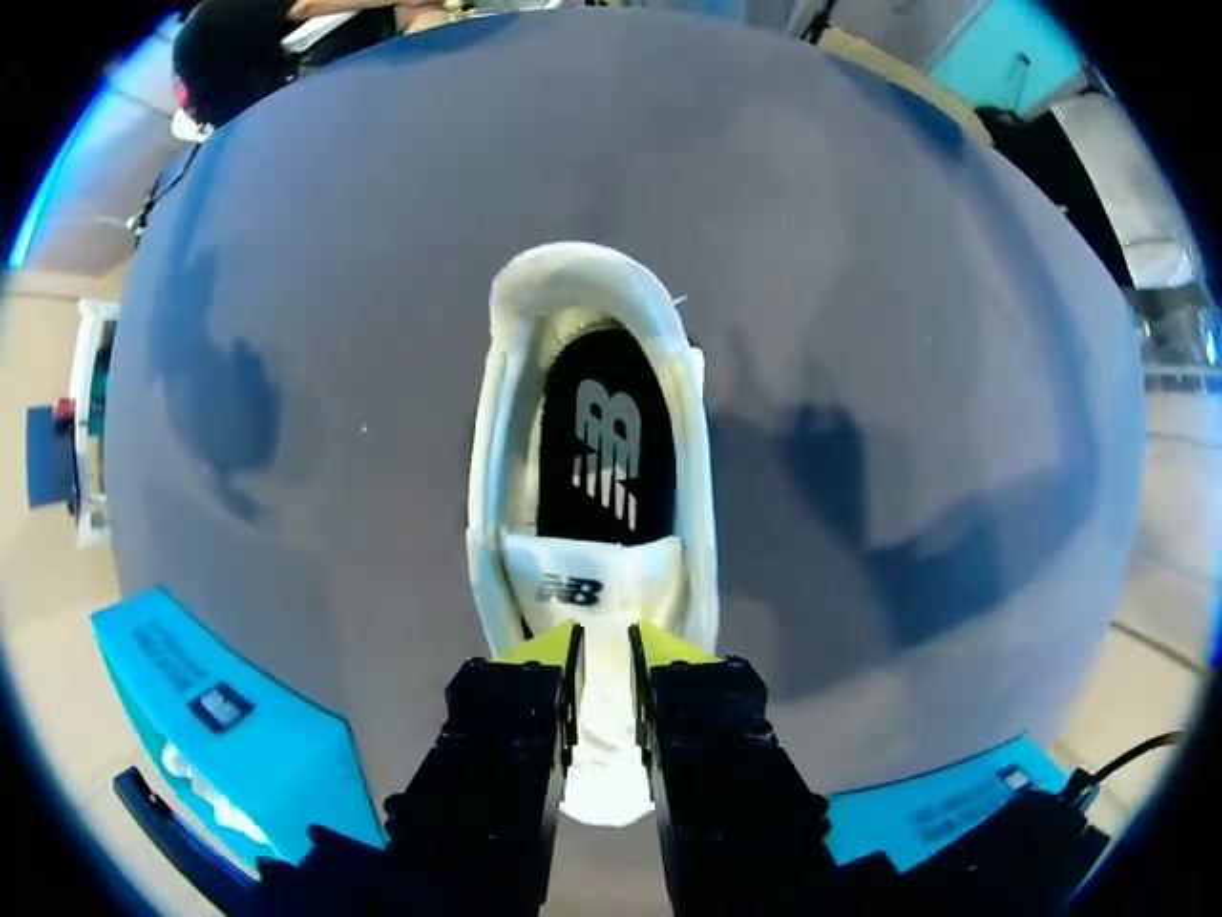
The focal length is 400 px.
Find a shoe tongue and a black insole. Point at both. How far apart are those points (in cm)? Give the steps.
Shoe tongue: pixel (604, 587), depth: about 11.2 cm
Black insole: pixel (604, 438), depth: about 16.3 cm
Difference in the image plane: about 4.6 cm
Depth difference = 16.3 - 11.2 = 5.1 cm
Straight-line distance = sqrt(difference in the image plane^2 + depth difference^2) = sqrt(4.6^2 + 5.1^2) = 6.9 cm
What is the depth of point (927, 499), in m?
0.196
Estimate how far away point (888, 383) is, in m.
0.192
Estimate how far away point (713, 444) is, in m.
0.200
